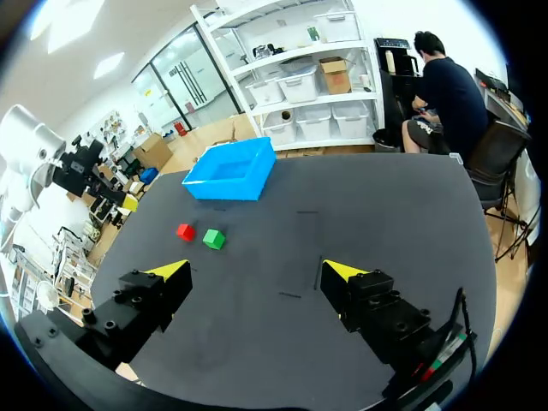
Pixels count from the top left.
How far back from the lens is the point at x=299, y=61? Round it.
1.1 m.
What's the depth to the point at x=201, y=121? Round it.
3.6 m.
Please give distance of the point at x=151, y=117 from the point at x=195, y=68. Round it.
1.8 m.
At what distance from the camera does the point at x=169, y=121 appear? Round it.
3.7 m.
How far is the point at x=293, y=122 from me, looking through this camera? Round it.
1.5 m.
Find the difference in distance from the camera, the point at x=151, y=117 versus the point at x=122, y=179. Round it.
0.8 m.
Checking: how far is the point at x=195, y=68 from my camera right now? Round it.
2.7 m.
